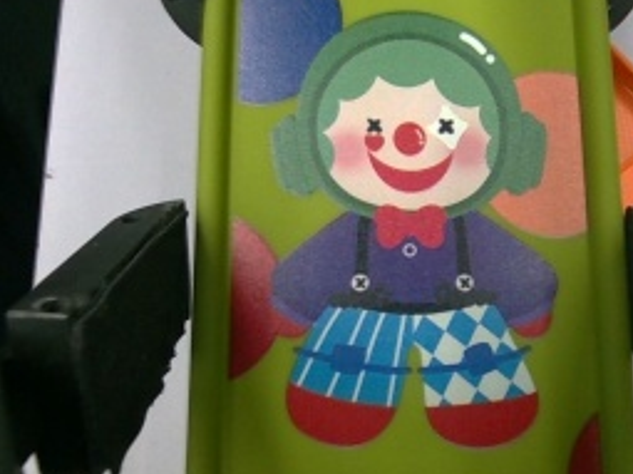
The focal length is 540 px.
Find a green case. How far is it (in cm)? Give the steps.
Pixel: (410, 361)
Edges: (199, 191), (619, 191)
Size in pixels = 619 - 199 = 420 px
Actual size ~ 6.5 cm
Depth = focal length * actual size / size in pixels = 540 * 6.5 / 420 = 8.4 cm
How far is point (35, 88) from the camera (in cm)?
26.8
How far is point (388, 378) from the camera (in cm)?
8.0
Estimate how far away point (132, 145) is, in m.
0.197
